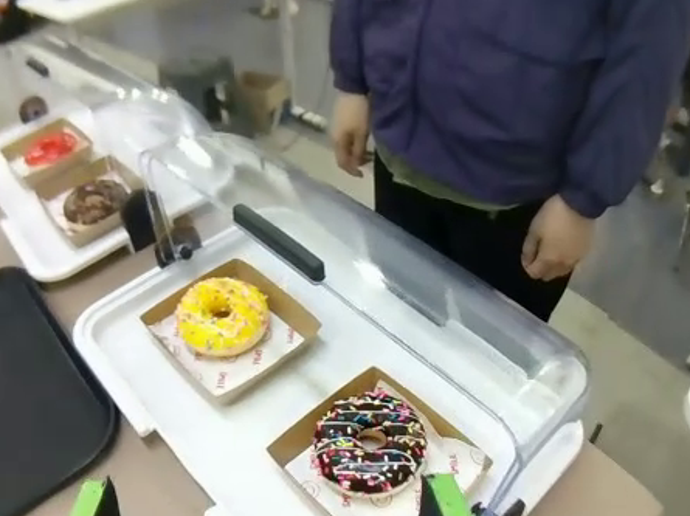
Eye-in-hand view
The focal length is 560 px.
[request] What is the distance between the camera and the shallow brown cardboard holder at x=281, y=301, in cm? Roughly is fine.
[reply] 57 centimeters
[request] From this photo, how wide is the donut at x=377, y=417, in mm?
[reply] 93 millimeters
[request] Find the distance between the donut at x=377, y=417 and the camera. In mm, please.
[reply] 457 millimeters
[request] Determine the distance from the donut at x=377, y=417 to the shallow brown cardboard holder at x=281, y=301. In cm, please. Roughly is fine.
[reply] 17 centimeters
